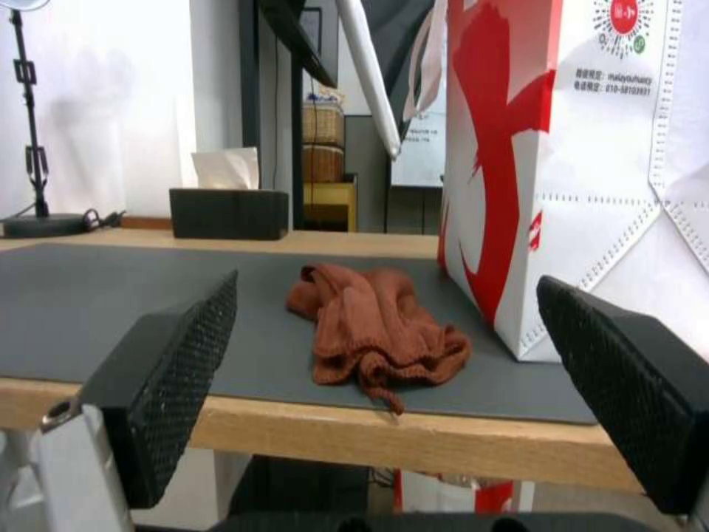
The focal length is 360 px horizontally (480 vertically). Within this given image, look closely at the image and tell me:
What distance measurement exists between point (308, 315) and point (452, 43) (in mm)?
277

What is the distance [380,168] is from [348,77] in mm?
529

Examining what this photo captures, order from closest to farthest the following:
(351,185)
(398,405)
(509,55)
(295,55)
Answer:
(398,405), (509,55), (295,55), (351,185)

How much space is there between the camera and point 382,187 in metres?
2.693

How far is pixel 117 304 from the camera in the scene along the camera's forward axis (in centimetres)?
41.0

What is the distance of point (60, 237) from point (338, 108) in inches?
72.23

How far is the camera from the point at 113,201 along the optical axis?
95.4 centimetres

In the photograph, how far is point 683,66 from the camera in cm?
26.1

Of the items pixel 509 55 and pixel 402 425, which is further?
pixel 509 55

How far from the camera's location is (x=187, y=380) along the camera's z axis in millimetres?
89

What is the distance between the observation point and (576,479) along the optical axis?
0.729ft

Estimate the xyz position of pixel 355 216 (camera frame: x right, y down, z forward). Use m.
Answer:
(0.000, -0.277, 2.649)

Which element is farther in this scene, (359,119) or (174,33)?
(359,119)

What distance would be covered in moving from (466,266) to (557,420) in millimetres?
183

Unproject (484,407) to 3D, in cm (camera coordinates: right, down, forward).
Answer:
(8.7, 7.1, 24.3)

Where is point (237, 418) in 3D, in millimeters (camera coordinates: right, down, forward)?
(-81, 78, 246)

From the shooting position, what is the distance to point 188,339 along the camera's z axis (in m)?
0.090

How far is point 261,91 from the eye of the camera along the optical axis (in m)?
1.040

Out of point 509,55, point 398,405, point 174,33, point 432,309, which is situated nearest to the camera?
point 398,405

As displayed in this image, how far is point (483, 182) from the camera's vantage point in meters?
0.350

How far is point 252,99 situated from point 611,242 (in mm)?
921

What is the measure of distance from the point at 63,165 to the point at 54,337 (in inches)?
33.02

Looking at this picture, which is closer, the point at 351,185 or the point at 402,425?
the point at 402,425
